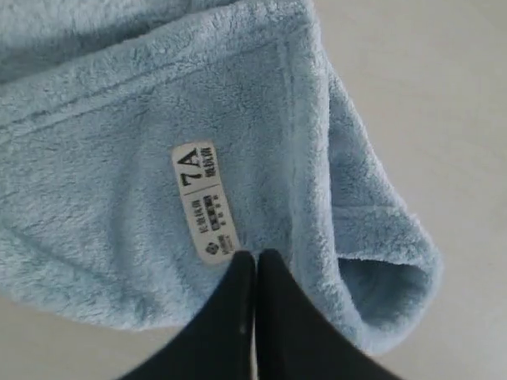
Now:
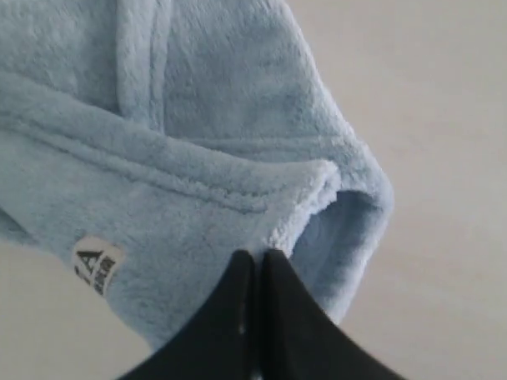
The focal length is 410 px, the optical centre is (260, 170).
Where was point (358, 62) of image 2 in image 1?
hidden
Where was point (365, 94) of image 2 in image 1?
hidden
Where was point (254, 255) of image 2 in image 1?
on the gripper
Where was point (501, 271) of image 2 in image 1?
out of view
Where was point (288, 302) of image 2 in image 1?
on the gripper
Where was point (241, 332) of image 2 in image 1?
on the gripper
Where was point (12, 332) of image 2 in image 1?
out of view
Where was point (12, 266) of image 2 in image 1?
out of view
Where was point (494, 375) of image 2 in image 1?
out of view
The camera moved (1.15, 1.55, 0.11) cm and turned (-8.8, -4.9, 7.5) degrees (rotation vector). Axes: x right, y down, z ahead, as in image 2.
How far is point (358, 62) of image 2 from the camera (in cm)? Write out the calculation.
Same point in image 1: hidden, so can't triangulate
Estimated depth ~ 21.3 cm
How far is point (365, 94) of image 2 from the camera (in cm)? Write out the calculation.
Same point in image 1: hidden, so can't triangulate
Estimated depth ~ 21.8 cm
